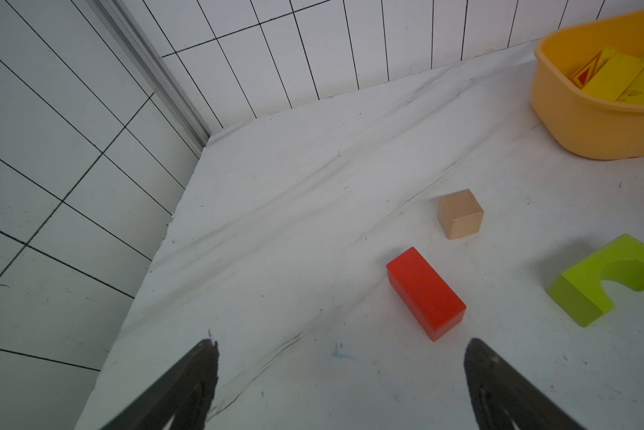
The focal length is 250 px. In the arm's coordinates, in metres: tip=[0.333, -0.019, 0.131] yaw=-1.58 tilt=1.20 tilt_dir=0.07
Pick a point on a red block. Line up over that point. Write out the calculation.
Red block: pixel (431, 300)
Spot straight below the gripper: (369, 394)
Gap right in the image ~ 0.055 m
Gap up in the image ~ 0.049 m
Image right, in the arm's axes = (cos(yaw), sin(yaw)) = (cos(-1.58), sin(-1.58)) = (-0.009, -1.000)
Image up, in the arm's axes = (-sin(yaw), cos(yaw)) = (1.000, -0.009)
Move = gap right * image right + gap up * image up = 0.055 * (-0.009, -1.000) + 0.049 * (1.000, -0.009) = (0.049, -0.055) m
Goal = tip + move = (0.333, -0.019) + (0.049, -0.055) = (0.382, -0.074) m
Length of the move = sqrt(0.049**2 + (-0.055)**2) = 0.074 m
Lined up before moving (within 0.02 m)? 0.074 >= 0.02, so no
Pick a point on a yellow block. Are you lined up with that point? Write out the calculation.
Yellow block: pixel (624, 67)
Spot straight below the gripper: (369, 394)
Gap right in the image ~ 0.297 m
Gap up in the image ~ 0.247 m
Image right, in the arm's axes = (cos(yaw), sin(yaw)) = (cos(-1.58), sin(-1.58)) = (-0.009, -1.000)
Image up, in the arm's axes = (-sin(yaw), cos(yaw)) = (1.000, -0.009)
Move = gap right * image right + gap up * image up = 0.297 * (-0.009, -1.000) + 0.247 * (1.000, -0.009) = (0.244, -0.299) m
Goal = tip + move = (0.333, -0.019) + (0.244, -0.299) = (0.577, -0.318) m
Length of the move = sqrt(0.244**2 + (-0.299)**2) = 0.386 m
Lined up (within 0.02 m)? 0.386 >= 0.02, so no
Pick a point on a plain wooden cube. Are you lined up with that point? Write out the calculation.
Plain wooden cube: pixel (461, 212)
Spot straight below the gripper: (369, 394)
Gap right in the image ~ 0.098 m
Gap up in the image ~ 0.119 m
Image right, in the arm's axes = (cos(yaw), sin(yaw)) = (cos(-1.58), sin(-1.58)) = (-0.009, -1.000)
Image up, in the arm's axes = (-sin(yaw), cos(yaw)) = (1.000, -0.009)
Move = gap right * image right + gap up * image up = 0.098 * (-0.009, -1.000) + 0.119 * (1.000, -0.009) = (0.118, -0.099) m
Goal = tip + move = (0.333, -0.019) + (0.118, -0.099) = (0.451, -0.118) m
Length of the move = sqrt(0.118**2 + (-0.099)**2) = 0.154 m
Lined up (within 0.02 m)? 0.154 >= 0.02, so no
